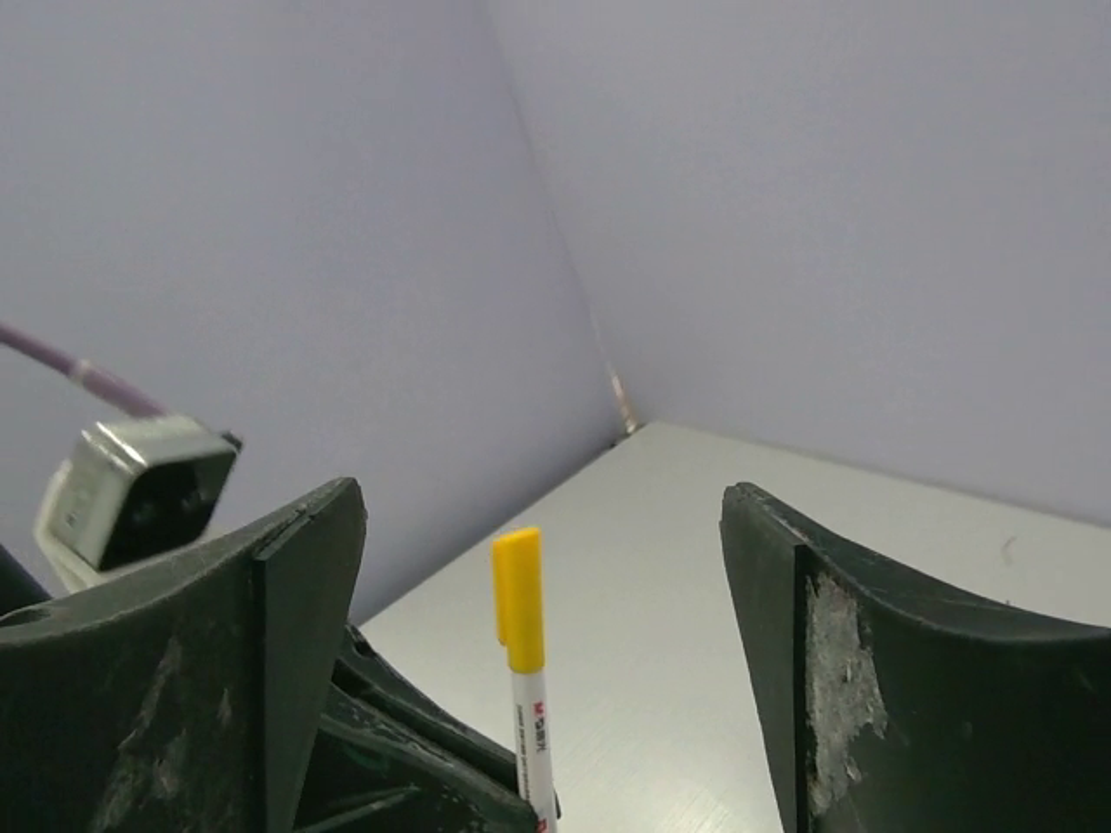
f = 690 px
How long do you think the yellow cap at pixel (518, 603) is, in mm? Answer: 42 millimetres.
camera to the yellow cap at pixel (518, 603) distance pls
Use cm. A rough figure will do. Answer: 20 centimetres.
